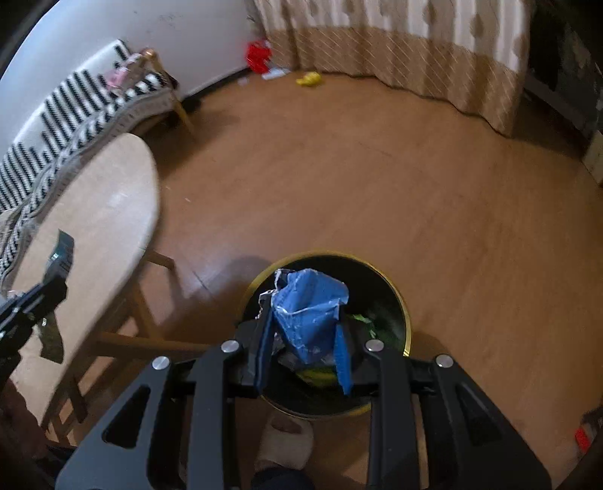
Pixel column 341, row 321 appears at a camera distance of 9.3 centimeters.
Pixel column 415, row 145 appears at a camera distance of 80.9 centimeters.
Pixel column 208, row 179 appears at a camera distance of 90.0 centimeters.
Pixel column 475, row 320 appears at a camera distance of 45.1 centimeters.
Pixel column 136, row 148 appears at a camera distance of 28.9 centimeters.
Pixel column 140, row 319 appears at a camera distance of 33.6 centimeters.
